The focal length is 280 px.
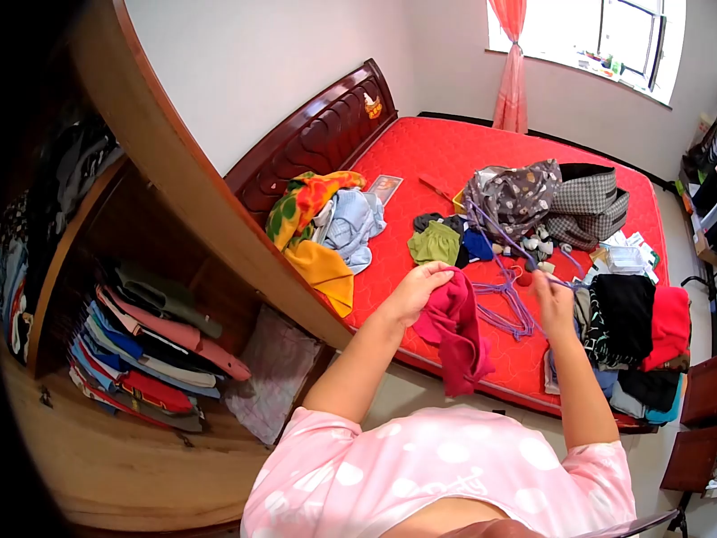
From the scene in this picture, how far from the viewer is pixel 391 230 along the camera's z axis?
1.483 m

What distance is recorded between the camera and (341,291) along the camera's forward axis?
54.31 inches

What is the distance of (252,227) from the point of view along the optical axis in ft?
1.589

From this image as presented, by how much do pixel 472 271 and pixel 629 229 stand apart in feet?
3.559

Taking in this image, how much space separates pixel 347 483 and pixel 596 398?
0.378 metres

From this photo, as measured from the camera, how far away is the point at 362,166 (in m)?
1.852

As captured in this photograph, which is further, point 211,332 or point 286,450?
point 211,332

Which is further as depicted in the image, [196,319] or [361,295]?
[361,295]

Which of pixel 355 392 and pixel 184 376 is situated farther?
pixel 184 376

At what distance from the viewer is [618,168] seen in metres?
1.173

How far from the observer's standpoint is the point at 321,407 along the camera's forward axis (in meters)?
0.385

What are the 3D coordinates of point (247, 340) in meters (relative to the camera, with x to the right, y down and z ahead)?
(-0.773, 0.472, 1.724)

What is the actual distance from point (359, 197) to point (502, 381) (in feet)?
3.626

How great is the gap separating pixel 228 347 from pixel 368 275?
905 mm

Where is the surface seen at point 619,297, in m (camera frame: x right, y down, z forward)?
(0.832, 0.087, 0.585)

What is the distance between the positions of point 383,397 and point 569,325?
159.2 cm

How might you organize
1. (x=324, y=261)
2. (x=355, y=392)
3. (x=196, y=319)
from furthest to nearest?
(x=324, y=261)
(x=196, y=319)
(x=355, y=392)

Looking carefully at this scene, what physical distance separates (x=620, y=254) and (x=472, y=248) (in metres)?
0.819

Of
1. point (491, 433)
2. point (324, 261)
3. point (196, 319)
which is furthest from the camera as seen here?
point (324, 261)

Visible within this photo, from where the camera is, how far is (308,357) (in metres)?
1.541

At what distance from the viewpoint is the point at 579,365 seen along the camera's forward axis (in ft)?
0.954

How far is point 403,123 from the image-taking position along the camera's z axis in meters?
1.975

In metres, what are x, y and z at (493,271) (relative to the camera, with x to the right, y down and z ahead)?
(0.625, 0.008, 1.169)
